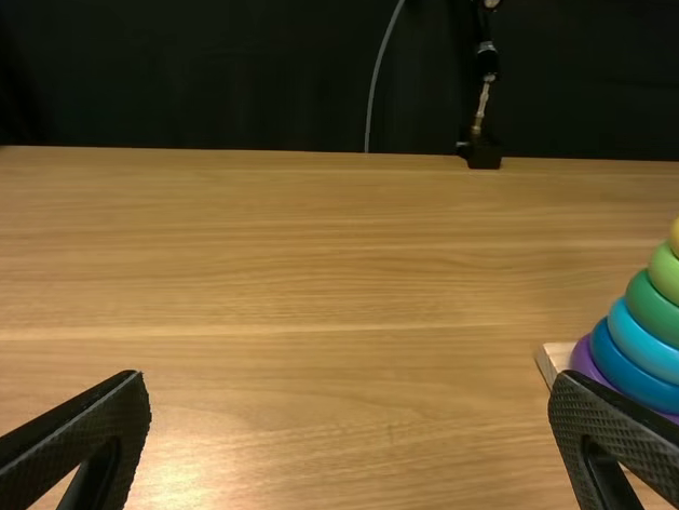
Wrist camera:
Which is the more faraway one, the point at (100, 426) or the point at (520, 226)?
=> the point at (520, 226)
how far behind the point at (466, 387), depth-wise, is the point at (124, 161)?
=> 263 mm
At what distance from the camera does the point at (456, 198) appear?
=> 509 mm
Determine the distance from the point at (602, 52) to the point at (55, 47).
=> 804 mm
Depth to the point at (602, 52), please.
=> 652 mm
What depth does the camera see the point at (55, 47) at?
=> 567 mm
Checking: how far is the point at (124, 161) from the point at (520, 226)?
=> 492 mm
